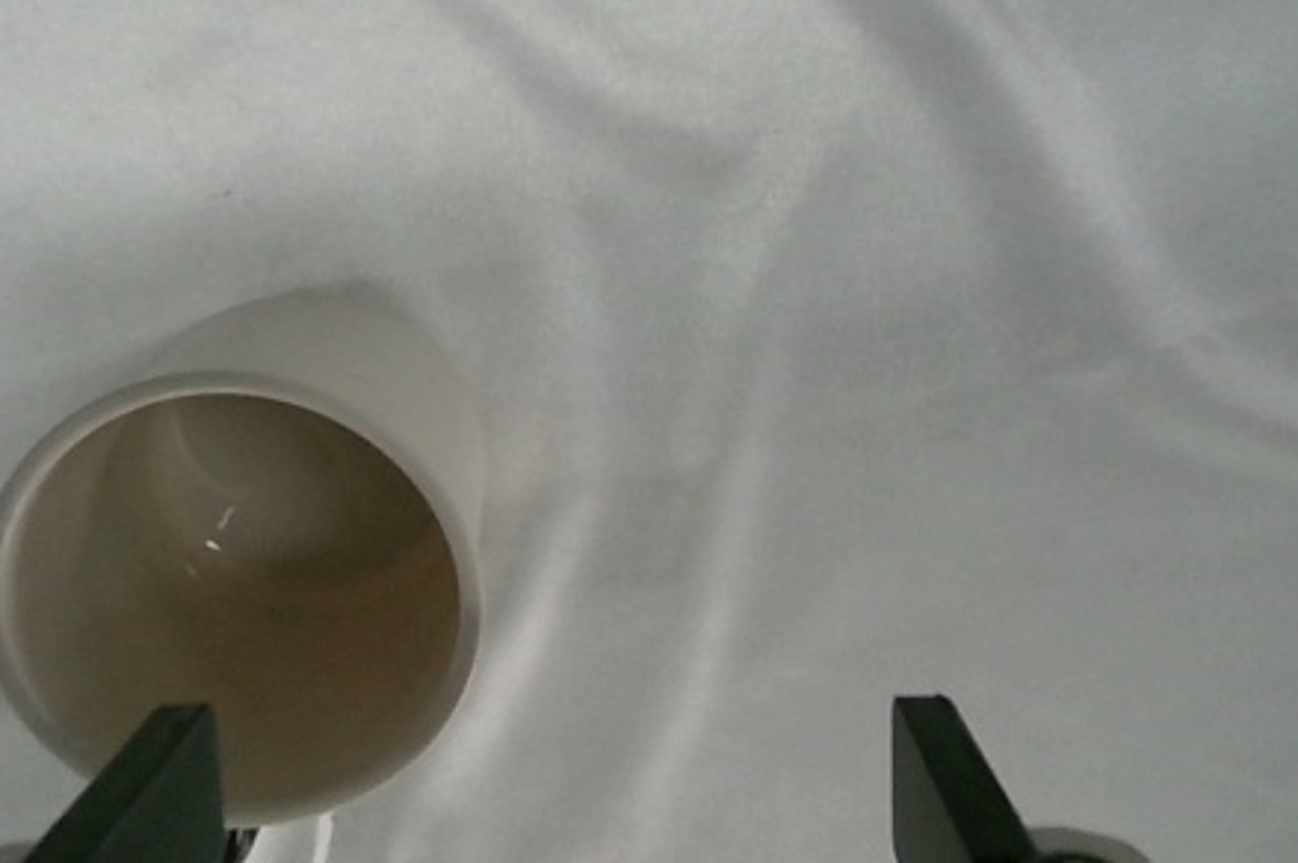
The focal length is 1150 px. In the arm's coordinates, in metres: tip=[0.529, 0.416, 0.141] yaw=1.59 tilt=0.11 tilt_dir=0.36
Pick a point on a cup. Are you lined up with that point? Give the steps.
Cup: at (246, 533)
Where the gripper would land: (569, 411)
Error right in the image ≈ -0.085 m
Error up in the image ≈ -0.029 m
Image right, in the arm's axes = (cos(yaw), sin(yaw)) = (cos(1.59), sin(1.59)) = (-0.019, 1.000)
Image up, in the arm's axes = (-sin(yaw), cos(yaw)) = (-1.000, -0.019)
Move = error right × image right + error up × image up = -0.085 × (-0.019, 1.000) + (-0.029) × (-1.000, -0.019) = (0.031, -0.084) m
New position = tip + move = (0.529, 0.416) + (0.031, -0.084) = (0.560, 0.332) m
Distance to move = √(0.031² + (-0.084)²) = 0.090 m
Lined up (within 0.02 m)? 0.090 ≥ 0.02, so no
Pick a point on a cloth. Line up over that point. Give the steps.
Cloth: at (935, 72)
Where the gripper would land: (569, 411)
Error right in the image ≈ 0.095 m
Error up in the image ≈ 0.085 m
Image right, in the arm's axes = (cos(yaw), sin(yaw)) = (cos(1.59), sin(1.59)) = (-0.019, 1.000)
Image up, in the arm's axes = (-sin(yaw), cos(yaw)) = (-1.000, -0.019)
Move = error right × image right + error up × image up = 0.095 × (-0.019, 1.000) + 0.085 × (-1.000, -0.019) = (-0.087, 0.093) m
New position = tip + move = (0.529, 0.416) + (-0.087, 0.093) = (0.442, 0.509) m
Distance to move = √((-0.087)² + 0.093²) = 0.127 m
Lined up before the move (within 0.02 m)? 0.127 ≥ 0.02, so no
